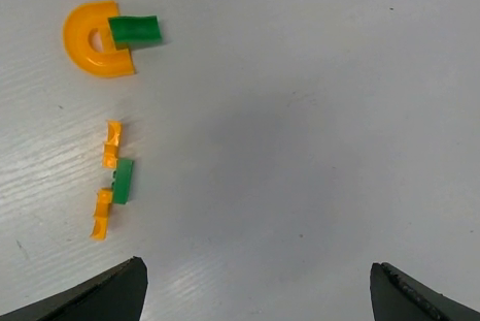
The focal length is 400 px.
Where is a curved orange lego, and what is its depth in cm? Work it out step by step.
Position in the image: (113, 62)
Edges: (85, 5), (104, 76)
Size in pixels = √((104 − 85)² + (76 − 5)²) = 73 px
Real size ≈ 4.6 cm
Depth = focal length × real size ÷ size in pixels = 400 × 4.6 ÷ 73 = 25.2 cm
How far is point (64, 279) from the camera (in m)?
0.297
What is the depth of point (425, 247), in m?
0.389
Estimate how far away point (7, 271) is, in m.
0.285
